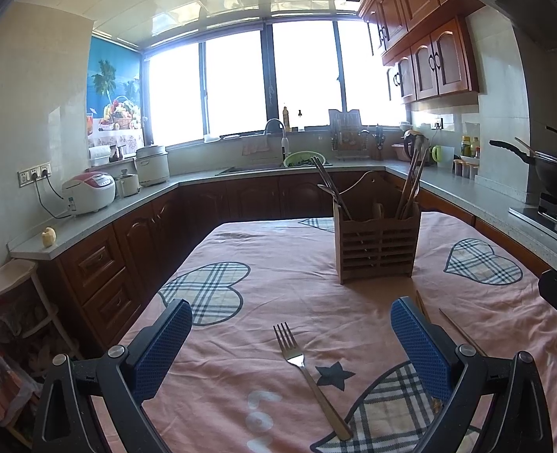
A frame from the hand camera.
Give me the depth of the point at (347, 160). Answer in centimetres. Roughly 168.4 cm.
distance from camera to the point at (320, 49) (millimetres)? Roughly 1786 mm.
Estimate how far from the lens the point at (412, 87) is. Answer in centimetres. Roughly 128.5 cm.
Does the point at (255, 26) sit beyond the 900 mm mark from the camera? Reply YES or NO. YES.
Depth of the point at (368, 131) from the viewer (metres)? Roughly 1.714 m.
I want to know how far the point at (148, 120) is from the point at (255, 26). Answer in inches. Roughly 55.7 in.
